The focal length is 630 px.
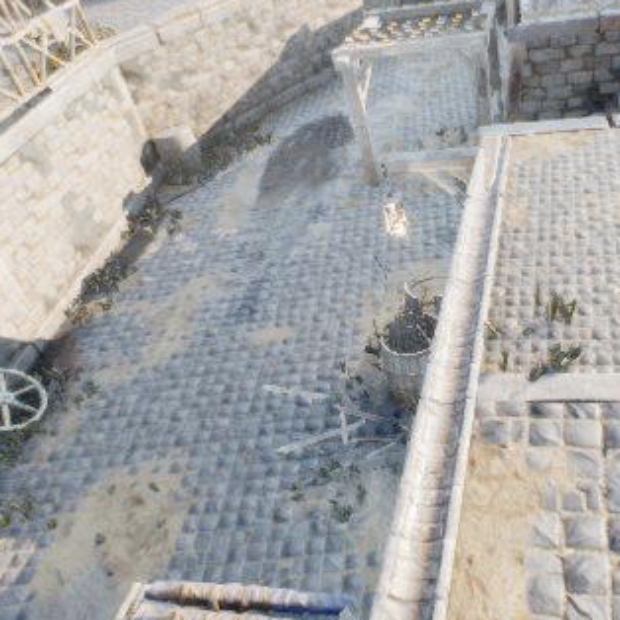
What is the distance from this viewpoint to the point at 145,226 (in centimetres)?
1622

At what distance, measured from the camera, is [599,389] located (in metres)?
4.25

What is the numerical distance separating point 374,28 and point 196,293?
700 cm

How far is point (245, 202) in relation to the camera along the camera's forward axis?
15.9 m

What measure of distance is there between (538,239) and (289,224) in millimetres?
9015

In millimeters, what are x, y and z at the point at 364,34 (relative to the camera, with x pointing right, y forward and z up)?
(1288, 14001, 6047)

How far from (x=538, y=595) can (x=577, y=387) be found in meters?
1.60

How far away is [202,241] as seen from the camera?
14858mm

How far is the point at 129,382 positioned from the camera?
37.7ft

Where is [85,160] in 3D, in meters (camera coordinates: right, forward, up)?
(-4.71, 15.23, 3.26)

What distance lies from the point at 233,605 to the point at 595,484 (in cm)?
243

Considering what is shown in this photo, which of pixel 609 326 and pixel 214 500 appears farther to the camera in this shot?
pixel 214 500

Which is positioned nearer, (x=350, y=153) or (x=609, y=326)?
(x=609, y=326)

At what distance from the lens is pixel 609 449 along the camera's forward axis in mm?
3865

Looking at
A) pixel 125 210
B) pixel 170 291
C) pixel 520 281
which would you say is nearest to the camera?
pixel 520 281

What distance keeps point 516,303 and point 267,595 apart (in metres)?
3.03

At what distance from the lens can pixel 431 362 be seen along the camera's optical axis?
489 cm

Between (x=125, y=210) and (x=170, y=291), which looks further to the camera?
(x=125, y=210)

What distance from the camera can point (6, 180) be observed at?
12822 mm

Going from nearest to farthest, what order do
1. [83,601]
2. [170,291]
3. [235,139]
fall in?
[83,601]
[170,291]
[235,139]

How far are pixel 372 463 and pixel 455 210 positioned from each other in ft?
21.8

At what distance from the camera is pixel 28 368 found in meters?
12.4

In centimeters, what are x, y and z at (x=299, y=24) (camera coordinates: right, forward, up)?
(-16, 2055, 900)
